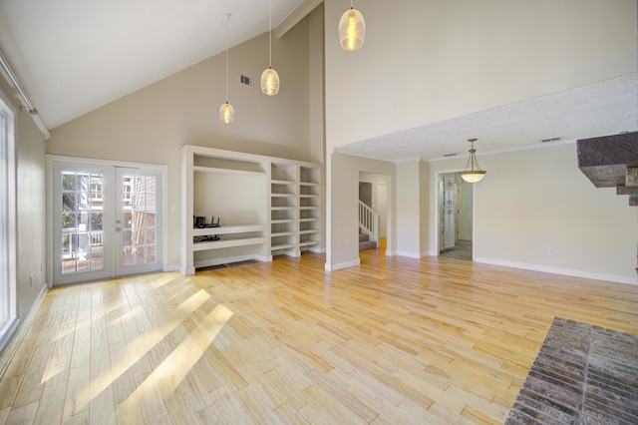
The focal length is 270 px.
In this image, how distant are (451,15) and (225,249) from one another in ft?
19.2

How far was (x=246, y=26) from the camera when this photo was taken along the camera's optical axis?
528 centimetres

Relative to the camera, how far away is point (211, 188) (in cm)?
589

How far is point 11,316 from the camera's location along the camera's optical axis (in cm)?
271

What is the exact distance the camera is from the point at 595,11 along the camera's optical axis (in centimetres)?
256

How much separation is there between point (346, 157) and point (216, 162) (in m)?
2.84

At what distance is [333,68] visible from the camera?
17.7 ft

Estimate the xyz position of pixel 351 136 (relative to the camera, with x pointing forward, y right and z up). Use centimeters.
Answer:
(501, 61, 143)

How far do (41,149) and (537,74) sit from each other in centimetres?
649

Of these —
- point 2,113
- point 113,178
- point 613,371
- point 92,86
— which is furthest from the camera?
point 113,178

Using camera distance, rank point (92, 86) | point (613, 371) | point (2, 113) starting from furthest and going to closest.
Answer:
point (92, 86), point (2, 113), point (613, 371)

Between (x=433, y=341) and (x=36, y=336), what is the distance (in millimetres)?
3982

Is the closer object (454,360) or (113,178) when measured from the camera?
(454,360)

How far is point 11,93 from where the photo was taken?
2.60 m

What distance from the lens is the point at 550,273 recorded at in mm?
5133

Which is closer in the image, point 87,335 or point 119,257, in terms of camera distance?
point 87,335

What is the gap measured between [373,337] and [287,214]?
4884mm

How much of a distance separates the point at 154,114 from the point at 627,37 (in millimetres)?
6545

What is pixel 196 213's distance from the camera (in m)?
5.70

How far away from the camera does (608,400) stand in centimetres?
185

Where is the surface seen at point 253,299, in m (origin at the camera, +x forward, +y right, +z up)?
(3.81, -0.93, -1.25)

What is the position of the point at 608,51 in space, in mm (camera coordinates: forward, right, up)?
(2502, 2716, 1510)

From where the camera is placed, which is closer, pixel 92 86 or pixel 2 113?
pixel 2 113
